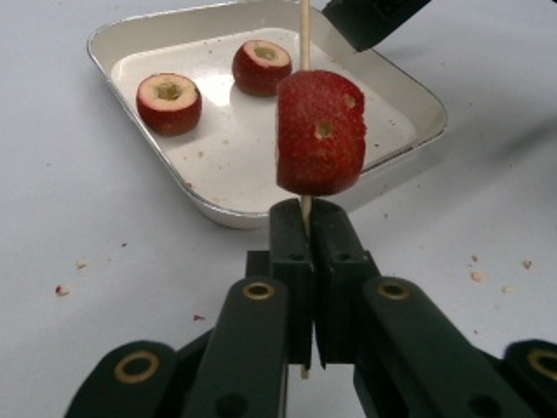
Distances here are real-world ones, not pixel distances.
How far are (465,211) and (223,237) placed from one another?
117 millimetres

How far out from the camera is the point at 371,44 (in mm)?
150

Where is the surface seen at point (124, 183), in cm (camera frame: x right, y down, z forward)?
(-6.5, -1.1, 15.7)

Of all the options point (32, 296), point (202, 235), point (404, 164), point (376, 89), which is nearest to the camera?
point (32, 296)

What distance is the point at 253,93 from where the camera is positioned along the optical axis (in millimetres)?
200

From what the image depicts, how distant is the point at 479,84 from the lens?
0.266m

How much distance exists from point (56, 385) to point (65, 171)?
87mm

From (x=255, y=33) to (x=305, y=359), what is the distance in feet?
0.743

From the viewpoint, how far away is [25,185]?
0.148m

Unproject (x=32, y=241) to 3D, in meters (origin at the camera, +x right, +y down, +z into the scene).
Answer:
(-0.090, 0.012, 0.134)

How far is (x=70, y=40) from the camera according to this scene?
214 millimetres

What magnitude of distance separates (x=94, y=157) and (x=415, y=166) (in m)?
0.156

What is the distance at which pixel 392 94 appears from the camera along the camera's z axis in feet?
0.734

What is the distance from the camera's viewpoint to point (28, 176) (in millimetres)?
150

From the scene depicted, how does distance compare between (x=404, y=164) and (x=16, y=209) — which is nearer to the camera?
(x=16, y=209)

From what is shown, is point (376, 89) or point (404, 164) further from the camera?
point (376, 89)

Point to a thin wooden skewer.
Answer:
[303,35]

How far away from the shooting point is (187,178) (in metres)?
0.162
